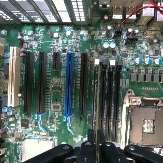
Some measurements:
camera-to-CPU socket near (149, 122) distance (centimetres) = 18.7
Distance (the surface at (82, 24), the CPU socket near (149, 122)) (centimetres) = 17.3
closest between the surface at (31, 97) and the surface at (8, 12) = surface at (8, 12)
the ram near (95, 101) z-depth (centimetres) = 19.5
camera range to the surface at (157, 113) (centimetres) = 18.6
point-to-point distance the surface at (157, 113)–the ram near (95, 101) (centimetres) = 9.0
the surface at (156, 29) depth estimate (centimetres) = 18.6
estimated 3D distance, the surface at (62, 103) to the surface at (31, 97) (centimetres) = 4.8
